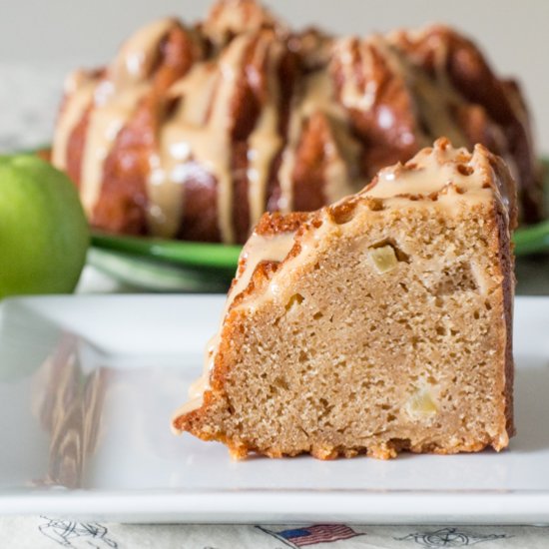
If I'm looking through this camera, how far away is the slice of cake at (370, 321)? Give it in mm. 457 millimeters
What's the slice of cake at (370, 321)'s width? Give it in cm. 10.3 centimeters
